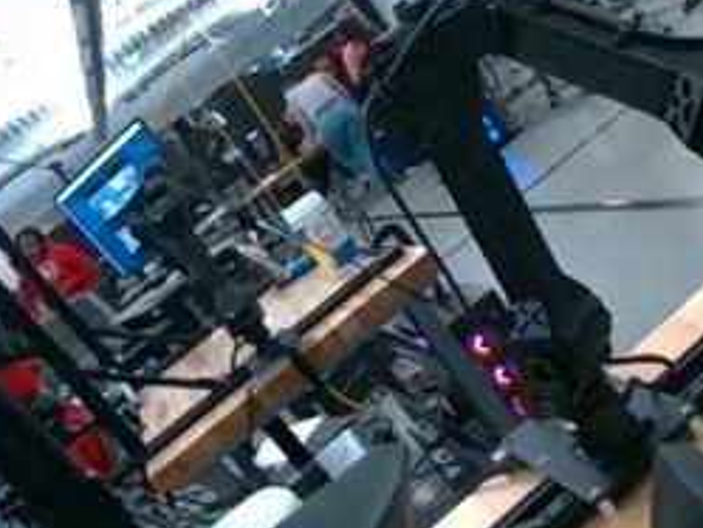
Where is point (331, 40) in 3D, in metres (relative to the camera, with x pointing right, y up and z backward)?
(-0.094, 1.308, -5.543)

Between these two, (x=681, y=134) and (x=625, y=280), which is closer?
(x=681, y=134)

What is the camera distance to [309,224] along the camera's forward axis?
100.60 inches

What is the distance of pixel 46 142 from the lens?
5078 millimetres

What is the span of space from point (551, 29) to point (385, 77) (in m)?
0.13

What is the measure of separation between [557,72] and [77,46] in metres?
4.75

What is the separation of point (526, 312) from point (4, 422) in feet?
1.30

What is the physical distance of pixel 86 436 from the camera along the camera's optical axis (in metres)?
2.13

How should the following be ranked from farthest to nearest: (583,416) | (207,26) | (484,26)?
(207,26) → (583,416) → (484,26)

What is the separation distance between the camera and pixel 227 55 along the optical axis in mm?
5376

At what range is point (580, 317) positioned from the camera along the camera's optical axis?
731 mm

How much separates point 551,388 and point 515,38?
0.985 feet

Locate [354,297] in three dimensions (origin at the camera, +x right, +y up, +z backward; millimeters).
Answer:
(13, -80, -2134)

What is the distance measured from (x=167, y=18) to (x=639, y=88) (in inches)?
197.47

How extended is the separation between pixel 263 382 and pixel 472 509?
1147mm

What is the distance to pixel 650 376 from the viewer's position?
88.1cm

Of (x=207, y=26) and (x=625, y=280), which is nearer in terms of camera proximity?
(x=625, y=280)

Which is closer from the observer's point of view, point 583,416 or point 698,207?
point 583,416

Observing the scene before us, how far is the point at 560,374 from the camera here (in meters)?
0.74

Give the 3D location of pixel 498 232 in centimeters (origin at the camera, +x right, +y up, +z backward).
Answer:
(11.6, 2.4, -70.8)

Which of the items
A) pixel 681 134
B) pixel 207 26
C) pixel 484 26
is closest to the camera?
pixel 681 134

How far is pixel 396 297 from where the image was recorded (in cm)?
207.6

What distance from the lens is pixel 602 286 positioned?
3561 millimetres
